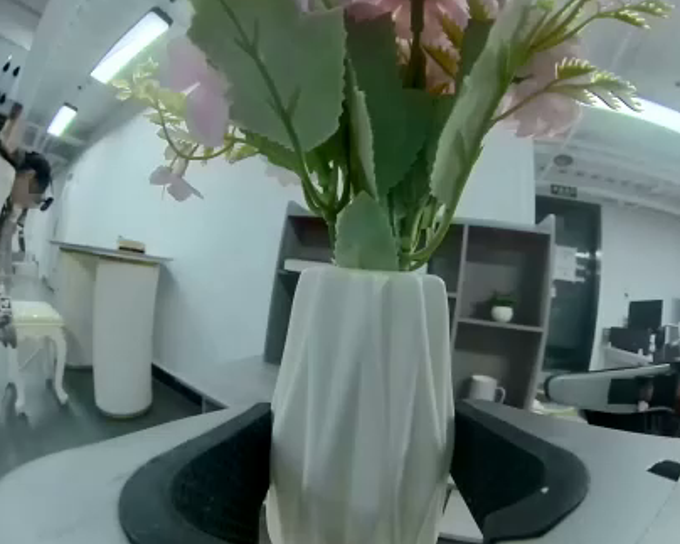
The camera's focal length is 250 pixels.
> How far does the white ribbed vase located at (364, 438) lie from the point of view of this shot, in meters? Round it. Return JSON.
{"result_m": 0.08}
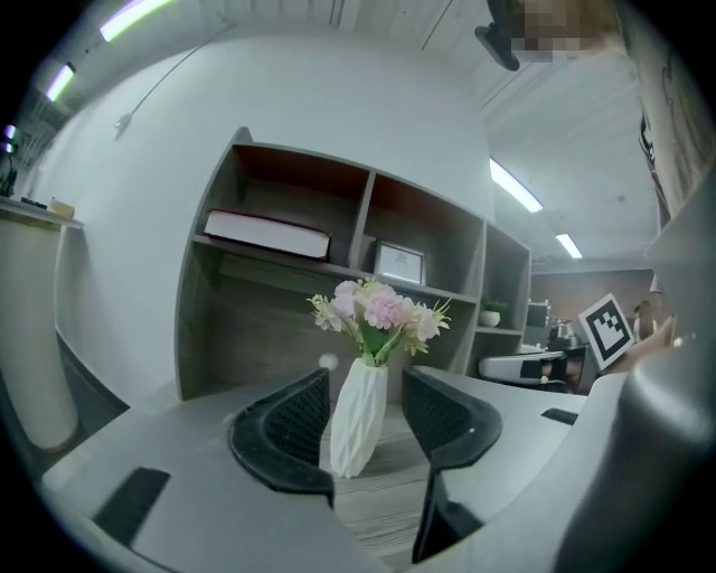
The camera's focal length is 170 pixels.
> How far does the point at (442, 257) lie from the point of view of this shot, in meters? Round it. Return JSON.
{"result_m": 0.51}
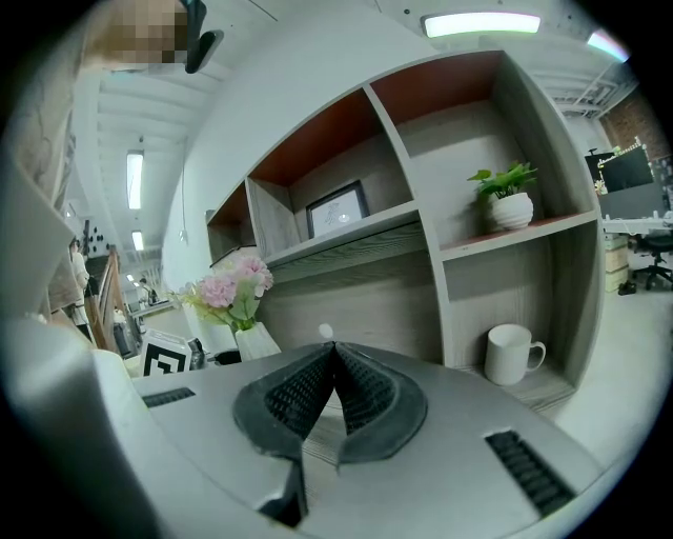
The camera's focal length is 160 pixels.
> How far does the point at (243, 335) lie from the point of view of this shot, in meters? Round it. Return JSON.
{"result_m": 0.21}
